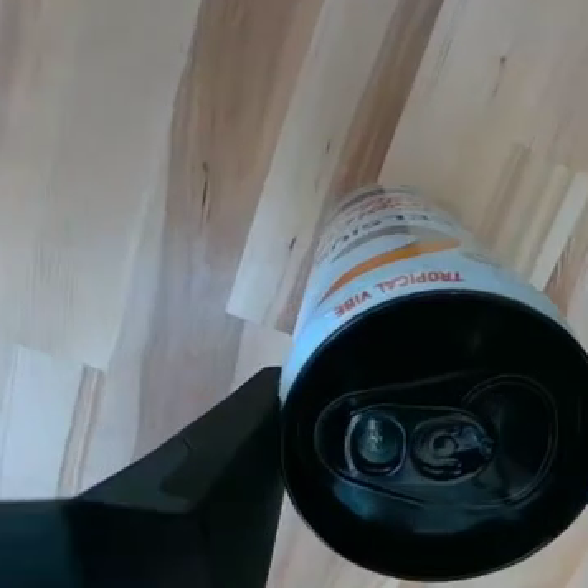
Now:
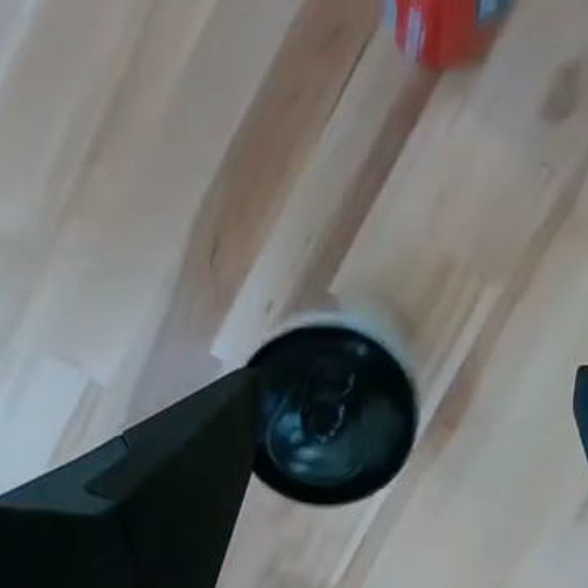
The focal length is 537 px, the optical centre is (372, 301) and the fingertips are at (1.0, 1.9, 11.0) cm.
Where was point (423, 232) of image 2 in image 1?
[485, 112]
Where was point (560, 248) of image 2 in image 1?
out of view
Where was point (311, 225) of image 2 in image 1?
[330, 121]
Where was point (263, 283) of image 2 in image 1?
[279, 210]
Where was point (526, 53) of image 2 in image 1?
out of view
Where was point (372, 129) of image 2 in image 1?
out of view
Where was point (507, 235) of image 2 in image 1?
out of view
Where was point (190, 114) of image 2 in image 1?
out of view
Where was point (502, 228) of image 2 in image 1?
out of view
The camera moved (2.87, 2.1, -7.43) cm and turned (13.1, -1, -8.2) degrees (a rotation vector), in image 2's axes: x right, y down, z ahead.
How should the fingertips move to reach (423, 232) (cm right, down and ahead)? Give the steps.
Match in image 1: (485, 112)
Lens distortion: small
Without the rotation = (485, 112) rotated by (-13.1, 1, 8.2) degrees = (505, 258)
Shift in x = 505 − 423 = 82 px
Pixels from centre = 505 − 372 = 133 px
Depth = (focal length × move right − pixels from centre × move ahead) / shift = (537 × 2.87 − 133 × (-7.43)) / 82 = (1541.19 − (-988.19)) / 82 = 2529.38 / 82 = 30.8 cm
Right of the camera = (x − centre x) × depth / focal length = (423 − 372) × 30.8 / 537 = 2.9 cm
Down from the camera = (y − centre y) × depth / focal length = (232 − 301) × 30.8 / 537 = -4.0 cm
Offset = (right, down, depth) − fingertips = (2.9, -4.0, 30.8) − (1.0, 1.9, 11.0) = (1.9, -5.9, 19.8) cm
Between the fingers? no
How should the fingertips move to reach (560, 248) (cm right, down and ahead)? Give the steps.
Match in image 1: out of view, so can't triangulate
Estimated depth ≈ 30.2 cm
Right of the camera = (x − centre x) × depth / focal length = (560 − 372) × 30.2 / 537 = 10.6 cm
Down from the camera = (y − centre y) × depth / focal length = (248 − 301) × 30.2 / 537 = -3.0 cm
Offset = (right, down, depth) − fingertips = (10.6, -3.0, 30.2) − (1.0, 1.9, 11.0) = (9.6, -4.9, 19.2) cm
Between the fingers? no
